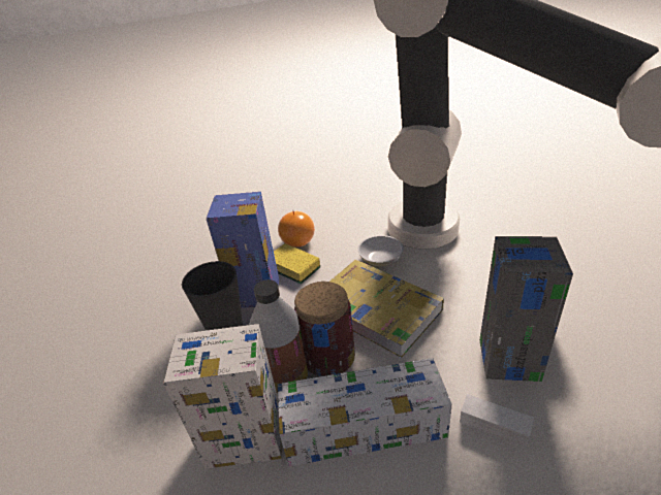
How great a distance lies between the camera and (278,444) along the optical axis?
22.06 inches

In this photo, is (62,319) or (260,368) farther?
(62,319)

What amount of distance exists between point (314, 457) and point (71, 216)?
896mm

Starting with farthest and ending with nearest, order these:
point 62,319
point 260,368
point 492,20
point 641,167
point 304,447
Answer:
1. point 641,167
2. point 62,319
3. point 492,20
4. point 304,447
5. point 260,368

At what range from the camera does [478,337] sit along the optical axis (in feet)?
2.30

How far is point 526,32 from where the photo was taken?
0.61 m

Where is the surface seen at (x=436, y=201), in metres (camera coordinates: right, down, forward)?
(0.198, -0.086, 0.860)

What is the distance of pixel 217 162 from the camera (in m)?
1.30

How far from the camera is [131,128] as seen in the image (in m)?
1.58

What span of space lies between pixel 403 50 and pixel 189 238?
1.902 ft

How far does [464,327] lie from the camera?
2.360 feet

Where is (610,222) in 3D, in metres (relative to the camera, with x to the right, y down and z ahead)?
(0.553, -0.050, 0.905)

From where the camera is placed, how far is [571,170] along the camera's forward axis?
108.1cm

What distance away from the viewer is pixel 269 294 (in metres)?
0.55

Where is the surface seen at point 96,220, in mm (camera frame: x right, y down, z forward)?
(-558, -65, 1094)

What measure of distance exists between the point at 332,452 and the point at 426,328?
0.833ft

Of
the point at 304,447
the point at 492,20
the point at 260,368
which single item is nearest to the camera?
the point at 260,368

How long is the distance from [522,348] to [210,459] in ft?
1.36

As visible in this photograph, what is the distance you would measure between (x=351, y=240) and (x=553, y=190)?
47.3 cm

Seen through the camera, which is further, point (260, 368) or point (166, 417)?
point (166, 417)

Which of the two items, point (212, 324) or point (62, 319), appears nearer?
point (212, 324)

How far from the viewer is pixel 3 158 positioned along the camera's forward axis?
4.809 feet

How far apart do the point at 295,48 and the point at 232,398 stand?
2142 mm
